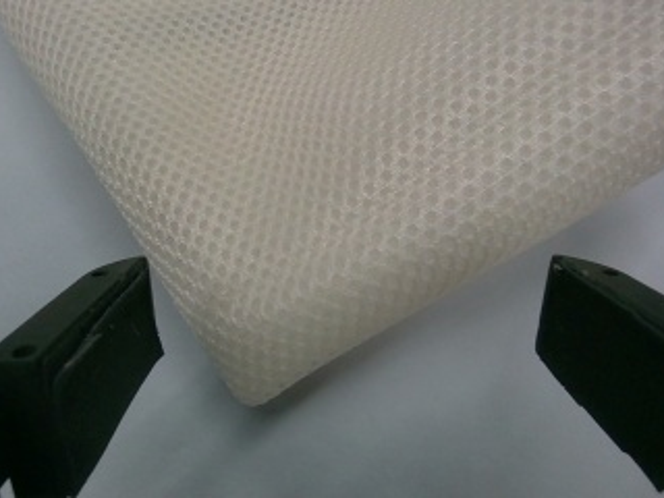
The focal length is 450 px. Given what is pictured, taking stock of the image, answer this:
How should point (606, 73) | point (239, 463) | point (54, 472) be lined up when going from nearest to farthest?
point (54, 472) → point (606, 73) → point (239, 463)

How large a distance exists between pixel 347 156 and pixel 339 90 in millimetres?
24

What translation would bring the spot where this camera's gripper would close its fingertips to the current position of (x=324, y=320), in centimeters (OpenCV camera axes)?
(-0.5, 1.2, 0.6)

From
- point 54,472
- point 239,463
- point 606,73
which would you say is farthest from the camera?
point 239,463

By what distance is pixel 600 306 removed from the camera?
0.081 meters

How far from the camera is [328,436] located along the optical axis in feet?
0.458

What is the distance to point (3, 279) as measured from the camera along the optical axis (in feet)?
0.472

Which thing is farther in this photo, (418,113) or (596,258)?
(596,258)

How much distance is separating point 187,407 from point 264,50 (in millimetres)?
124

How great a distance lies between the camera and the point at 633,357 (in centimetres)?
7.5

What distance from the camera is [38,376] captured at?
0.058 m

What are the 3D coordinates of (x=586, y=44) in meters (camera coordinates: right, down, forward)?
(0.055, -0.044, 0.100)

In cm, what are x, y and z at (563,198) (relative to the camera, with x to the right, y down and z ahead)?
(5.9, -1.3, 11.9)

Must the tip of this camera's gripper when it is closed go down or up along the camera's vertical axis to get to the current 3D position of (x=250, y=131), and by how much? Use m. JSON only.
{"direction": "up", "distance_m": 0.042}

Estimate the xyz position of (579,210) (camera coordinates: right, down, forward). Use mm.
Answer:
(56, -9, 105)

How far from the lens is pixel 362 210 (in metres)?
0.122

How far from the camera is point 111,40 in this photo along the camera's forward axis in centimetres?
14.8

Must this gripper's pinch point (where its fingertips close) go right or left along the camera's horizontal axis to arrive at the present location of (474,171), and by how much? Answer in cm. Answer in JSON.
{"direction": "right", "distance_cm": 3.4}

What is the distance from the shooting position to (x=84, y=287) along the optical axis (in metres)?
0.078

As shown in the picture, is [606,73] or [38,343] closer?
[38,343]

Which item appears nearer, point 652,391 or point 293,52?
point 652,391

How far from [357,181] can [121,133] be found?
77mm

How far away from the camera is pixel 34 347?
61 mm

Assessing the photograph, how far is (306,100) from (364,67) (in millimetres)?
20

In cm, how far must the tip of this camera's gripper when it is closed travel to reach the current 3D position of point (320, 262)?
0.9

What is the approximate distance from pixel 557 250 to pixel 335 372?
9.6 centimetres

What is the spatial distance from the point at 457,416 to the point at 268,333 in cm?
7.1
